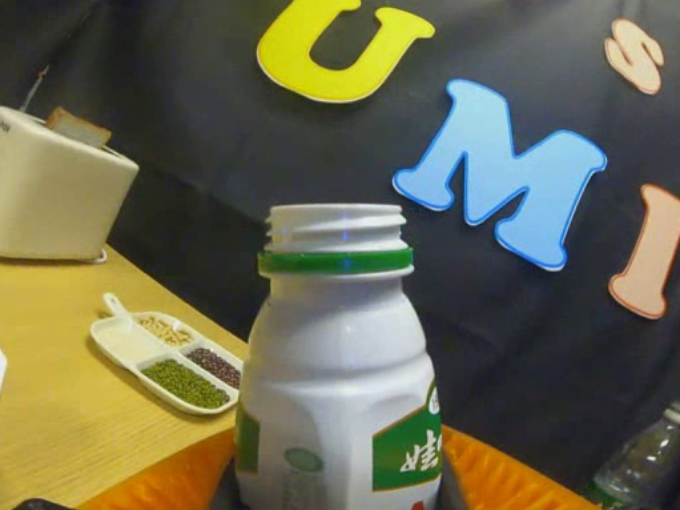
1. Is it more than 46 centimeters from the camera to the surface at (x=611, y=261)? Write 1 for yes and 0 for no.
1
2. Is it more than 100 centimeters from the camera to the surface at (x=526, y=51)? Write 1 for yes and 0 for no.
0
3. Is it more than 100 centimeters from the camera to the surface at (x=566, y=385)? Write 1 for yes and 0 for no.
0
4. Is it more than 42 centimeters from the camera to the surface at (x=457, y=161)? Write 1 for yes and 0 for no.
1
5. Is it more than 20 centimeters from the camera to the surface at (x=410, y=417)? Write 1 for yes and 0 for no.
0
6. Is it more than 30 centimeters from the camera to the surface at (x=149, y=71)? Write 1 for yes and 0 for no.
1
